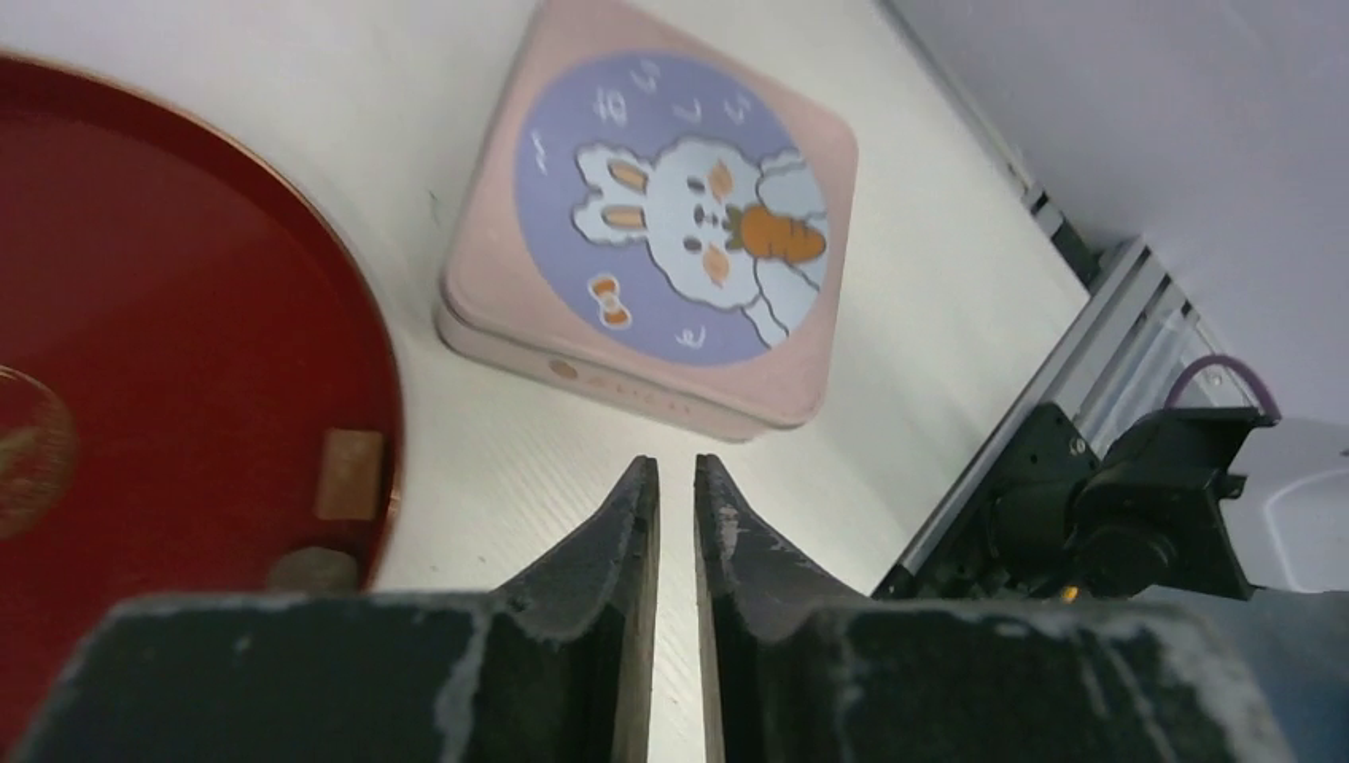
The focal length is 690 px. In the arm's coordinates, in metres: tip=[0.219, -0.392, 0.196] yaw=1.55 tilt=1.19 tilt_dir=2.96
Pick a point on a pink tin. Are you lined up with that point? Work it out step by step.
Pink tin: at (643, 271)
Where the gripper would land if lowered vertically: (521, 527)
Offset right in the image ≈ 0.037 m
Offset up in the image ≈ 0.110 m
Image right, in the arm's axes = (cos(yaw), sin(yaw)) = (cos(1.55), sin(1.55)) = (0.021, 1.000)
Image up, in the arm's axes = (-sin(yaw), cos(yaw)) = (-1.000, 0.021)
Move = offset right × image right + offset up × image up = 0.037 × (0.021, 1.000) + 0.110 × (-1.000, 0.021) = (-0.109, 0.039) m
New position = tip + move = (0.219, -0.392) + (-0.109, 0.039) = (0.110, -0.353) m
Distance to move = √((-0.109)² + 0.039²) = 0.116 m
Lined up (within 0.02 m)? 0.116 ≥ 0.02, so no
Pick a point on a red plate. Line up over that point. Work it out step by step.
Red plate: at (194, 337)
Where the gripper would land if lowered vertically: (521, 527)
Offset right in the image ≈ -0.139 m
Offset up in the image ≈ 0.073 m
Image right, in the arm's axes = (cos(yaw), sin(yaw)) = (cos(1.55), sin(1.55)) = (0.021, 1.000)
Image up, in the arm's axes = (-sin(yaw), cos(yaw)) = (-1.000, 0.021)
Move = offset right × image right + offset up × image up = -0.139 × (0.021, 1.000) + 0.073 × (-1.000, 0.021) = (-0.076, -0.137) m
New position = tip + move = (0.219, -0.392) + (-0.076, -0.137) = (0.143, -0.529) m
Distance to move = √((-0.076)² + (-0.137)²) = 0.157 m
Already lined up (within 0.02 m)? 0.157 ≥ 0.02, so no
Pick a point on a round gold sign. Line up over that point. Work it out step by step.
Round gold sign: at (35, 414)
Where the gripper would land if lowered vertically: (521, 527)
Offset right in the image ≈ -0.183 m
Offset up in the image ≈ 0.036 m
Image right, in the arm's axes = (cos(yaw), sin(yaw)) = (cos(1.55), sin(1.55)) = (0.021, 1.000)
Image up, in the arm's axes = (-sin(yaw), cos(yaw)) = (-1.000, 0.021)
Move = offset right × image right + offset up × image up = -0.183 × (0.021, 1.000) + 0.036 × (-1.000, 0.021) = (-0.040, -0.182) m
New position = tip + move = (0.219, -0.392) + (-0.040, -0.182) = (0.179, -0.574) m
Distance to move = √((-0.040)² + (-0.182)²) = 0.186 m
Already lined up (within 0.02 m)? 0.186 ≥ 0.02, so no
